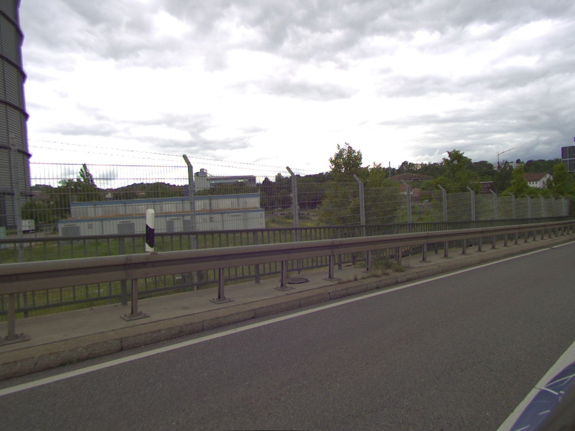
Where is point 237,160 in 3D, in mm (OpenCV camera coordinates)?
(-983, -1038, 6968)

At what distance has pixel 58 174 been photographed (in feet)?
15.3

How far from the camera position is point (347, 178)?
1221cm

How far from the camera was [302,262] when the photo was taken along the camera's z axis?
780 cm

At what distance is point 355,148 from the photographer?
40.5ft

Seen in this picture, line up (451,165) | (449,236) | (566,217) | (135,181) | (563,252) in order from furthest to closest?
1. (566,217)
2. (451,165)
3. (563,252)
4. (449,236)
5. (135,181)

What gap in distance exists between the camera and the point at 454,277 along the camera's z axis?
8389 mm

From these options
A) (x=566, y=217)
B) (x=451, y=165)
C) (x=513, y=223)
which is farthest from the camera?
(x=566, y=217)

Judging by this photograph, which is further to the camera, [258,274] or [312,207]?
[258,274]

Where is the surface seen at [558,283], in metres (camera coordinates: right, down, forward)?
(5.60, 1.35, 7.76)

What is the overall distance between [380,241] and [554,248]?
412 inches

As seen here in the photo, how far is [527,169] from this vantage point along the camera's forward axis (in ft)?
74.5

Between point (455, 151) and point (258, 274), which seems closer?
point (455, 151)

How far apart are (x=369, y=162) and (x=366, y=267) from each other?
4.95m

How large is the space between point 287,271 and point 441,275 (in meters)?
16.7

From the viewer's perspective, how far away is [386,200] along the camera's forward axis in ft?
41.6

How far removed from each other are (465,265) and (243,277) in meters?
15.0

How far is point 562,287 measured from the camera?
728 centimetres

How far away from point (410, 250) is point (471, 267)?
1.62 m

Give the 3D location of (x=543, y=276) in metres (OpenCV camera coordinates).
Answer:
(5.82, 1.34, 8.51)

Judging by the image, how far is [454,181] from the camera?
1819 centimetres

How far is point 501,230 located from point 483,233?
176 centimetres
